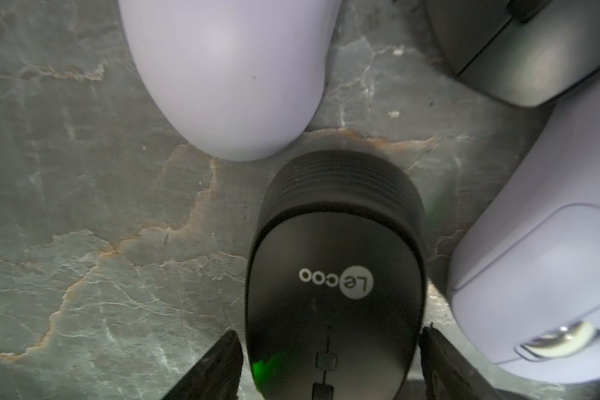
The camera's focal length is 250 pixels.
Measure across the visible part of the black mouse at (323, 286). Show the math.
Real size ≈ 5.6 cm
Edges: (245, 278), (425, 297)
Size in pixels = √((425 − 245)² + (297 − 278)²) = 181 px
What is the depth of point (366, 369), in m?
0.08
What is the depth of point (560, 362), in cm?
7.9
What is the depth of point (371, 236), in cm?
6.9
